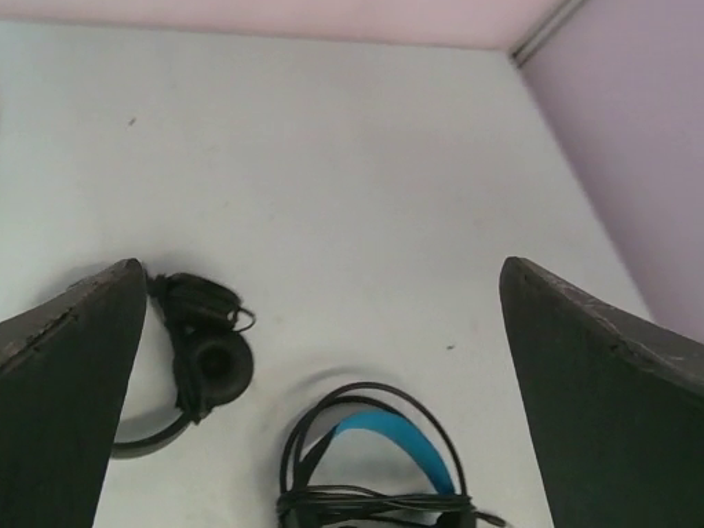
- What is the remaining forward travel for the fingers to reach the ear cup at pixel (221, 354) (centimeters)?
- approximately 13.9 centimeters
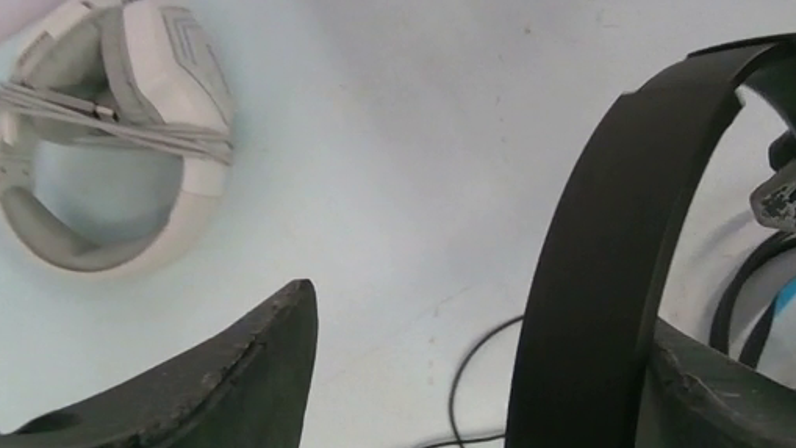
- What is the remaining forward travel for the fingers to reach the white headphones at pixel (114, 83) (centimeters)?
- approximately 26.1 centimeters
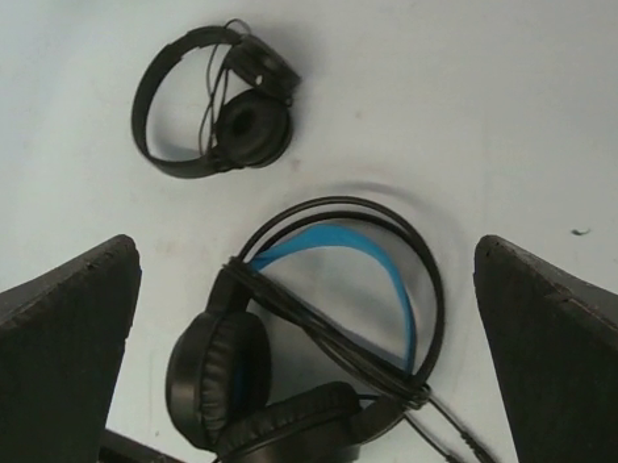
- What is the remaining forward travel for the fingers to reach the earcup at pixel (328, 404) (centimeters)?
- approximately 4.0 centimeters
